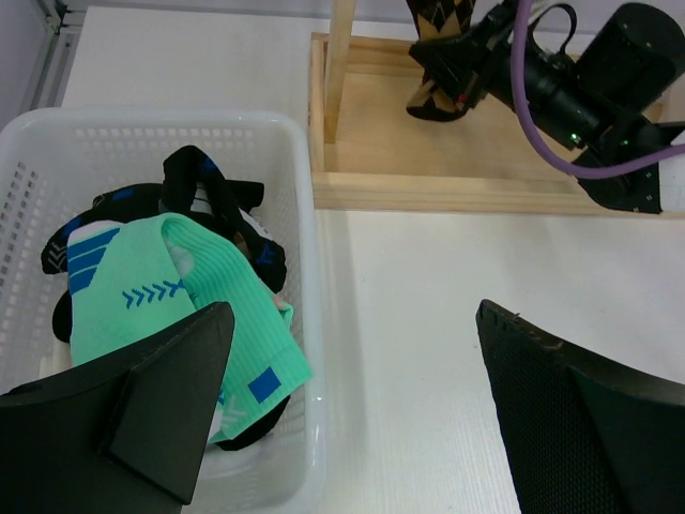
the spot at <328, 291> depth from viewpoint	44 centimeters
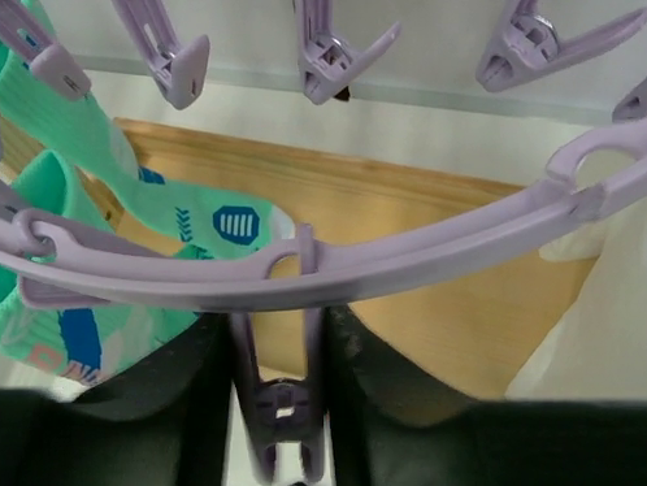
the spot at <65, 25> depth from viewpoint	62 centimeters
